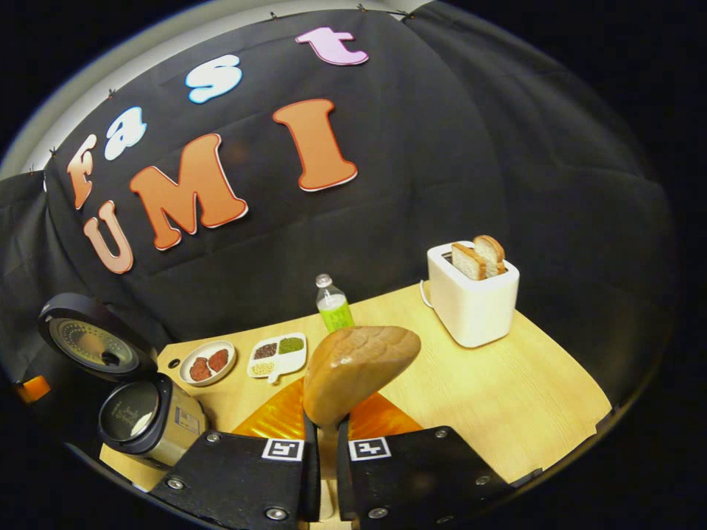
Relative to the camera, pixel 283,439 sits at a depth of 62 mm.
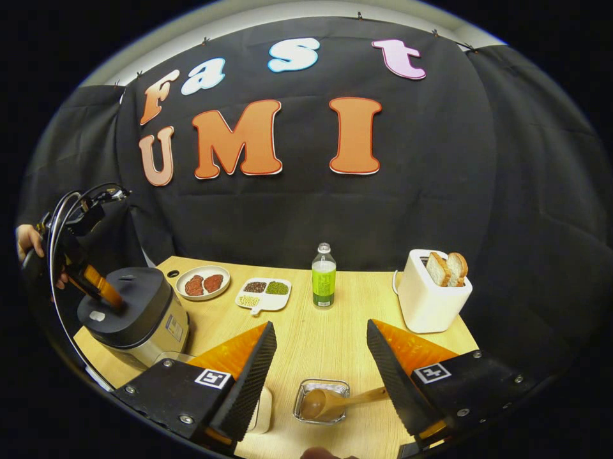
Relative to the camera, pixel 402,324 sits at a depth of 425 mm.
